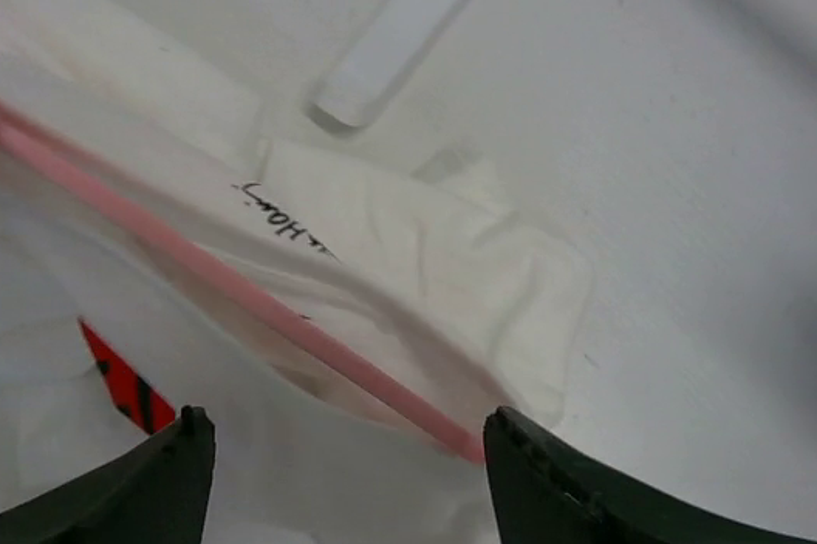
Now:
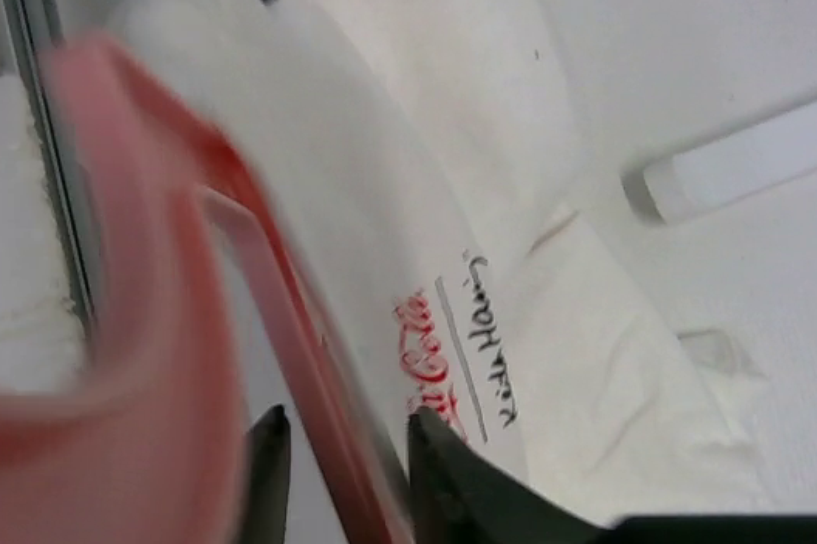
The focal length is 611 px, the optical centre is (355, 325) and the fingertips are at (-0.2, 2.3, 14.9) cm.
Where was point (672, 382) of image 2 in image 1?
[426, 206]
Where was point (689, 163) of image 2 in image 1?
[342, 72]
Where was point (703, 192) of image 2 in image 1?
[363, 88]
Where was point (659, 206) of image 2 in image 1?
[338, 116]
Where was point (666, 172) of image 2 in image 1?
[326, 90]
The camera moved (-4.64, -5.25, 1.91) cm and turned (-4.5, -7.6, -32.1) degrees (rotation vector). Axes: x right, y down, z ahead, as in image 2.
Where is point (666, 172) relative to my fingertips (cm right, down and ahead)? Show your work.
Same point in image 1: (326, 90)
Lens distortion: small
With the camera's turn undone = (326, 90) rotated by (4.5, 7.6, 32.1) degrees = (553, 76)
Parallax in x = 553 - 666 = -113 px
Pixels from centre = 553 - 355 = 198 px
Depth = (focal length * move right - pixels from centre * move ahead) / parallax = (611 * (-4.64) - 198 * 1.91) / (-113) = (-2835.04 - 378.18) / (-113) = -3213.22 / (-113) = 28.4 cm
Right of the camera: about 14.6 cm
Down from the camera: about -7.2 cm
Offset = (right, down, depth) - fingertips = (14.6, -7.2, 28.4) - (-0.2, 2.3, 14.9) = (14.8, -9.5, 13.5) cm
Between the fingers? no
